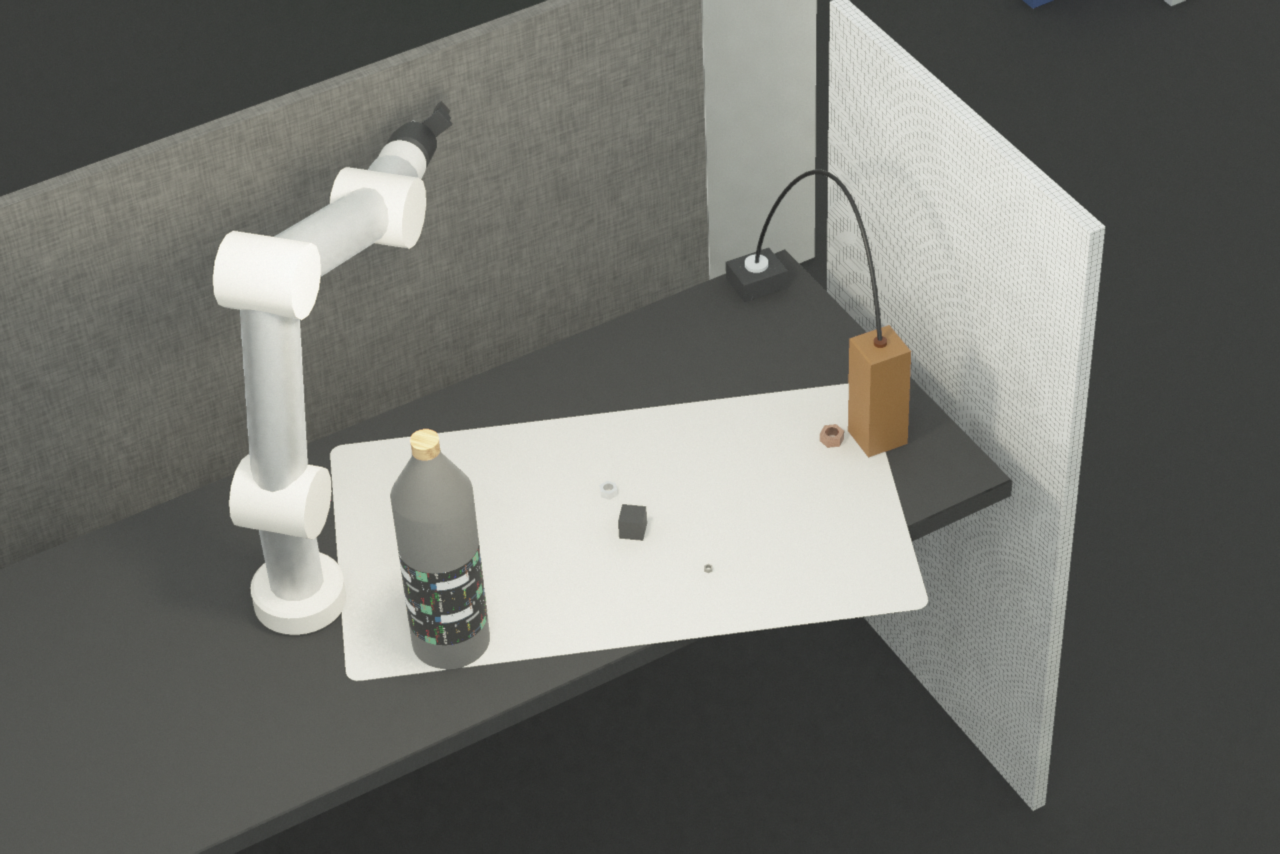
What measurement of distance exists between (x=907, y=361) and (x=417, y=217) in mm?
587

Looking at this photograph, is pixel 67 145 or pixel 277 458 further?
pixel 67 145

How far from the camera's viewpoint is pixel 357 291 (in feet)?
11.238

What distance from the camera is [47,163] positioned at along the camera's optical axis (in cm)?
473.4

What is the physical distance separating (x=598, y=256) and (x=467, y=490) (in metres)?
0.855

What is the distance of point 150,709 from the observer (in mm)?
2935

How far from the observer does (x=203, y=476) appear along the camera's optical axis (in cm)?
348.2

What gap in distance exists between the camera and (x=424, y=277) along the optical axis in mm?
3470

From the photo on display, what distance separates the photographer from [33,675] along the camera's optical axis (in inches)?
117.23

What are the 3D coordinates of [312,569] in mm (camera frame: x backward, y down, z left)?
(-2977, 159, 365)

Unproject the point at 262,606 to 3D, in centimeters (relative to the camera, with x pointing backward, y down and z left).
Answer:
(-299.3, 20.1, 42.2)

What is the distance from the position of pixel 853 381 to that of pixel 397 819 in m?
0.971

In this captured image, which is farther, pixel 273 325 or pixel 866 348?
pixel 866 348

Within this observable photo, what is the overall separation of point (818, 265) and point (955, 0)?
805mm

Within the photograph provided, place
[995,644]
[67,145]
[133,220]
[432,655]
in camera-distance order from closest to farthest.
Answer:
[432,655] → [133,220] → [995,644] → [67,145]

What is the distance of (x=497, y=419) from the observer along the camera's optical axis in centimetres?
324.8

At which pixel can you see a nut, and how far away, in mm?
(834, 432), 3199 mm

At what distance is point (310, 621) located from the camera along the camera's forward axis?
2.990m
